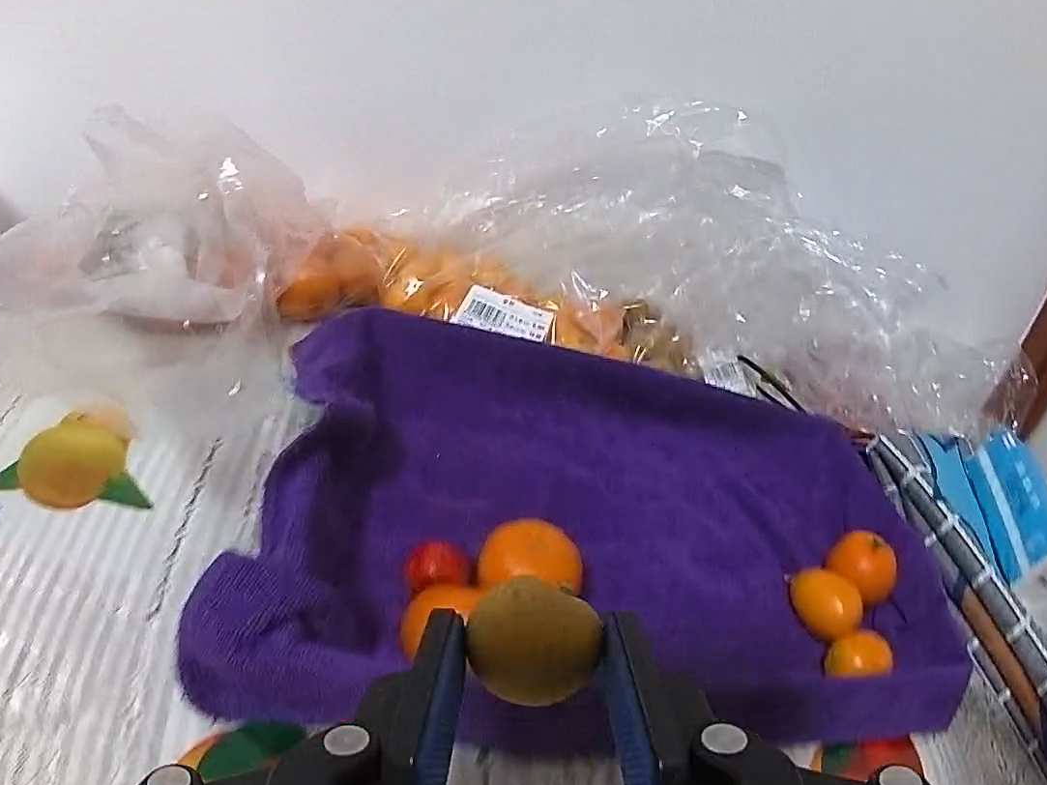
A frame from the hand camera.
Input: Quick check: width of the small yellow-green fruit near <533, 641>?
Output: 2.7 centimeters
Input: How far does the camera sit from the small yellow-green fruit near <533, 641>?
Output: 11.0 centimeters
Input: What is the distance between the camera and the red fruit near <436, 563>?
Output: 21.1 centimeters
